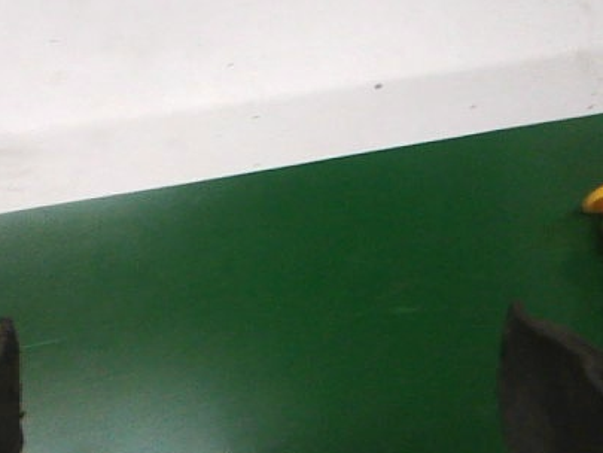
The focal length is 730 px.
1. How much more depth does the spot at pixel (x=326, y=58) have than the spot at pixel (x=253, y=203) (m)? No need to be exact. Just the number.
0.11
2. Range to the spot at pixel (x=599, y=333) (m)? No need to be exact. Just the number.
0.30
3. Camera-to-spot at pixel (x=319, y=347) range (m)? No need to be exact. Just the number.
0.28
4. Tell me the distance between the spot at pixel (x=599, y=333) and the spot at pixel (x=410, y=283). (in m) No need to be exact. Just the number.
0.08
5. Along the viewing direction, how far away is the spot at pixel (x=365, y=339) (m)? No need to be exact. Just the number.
0.28
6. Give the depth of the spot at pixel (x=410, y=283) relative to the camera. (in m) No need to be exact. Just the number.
0.29
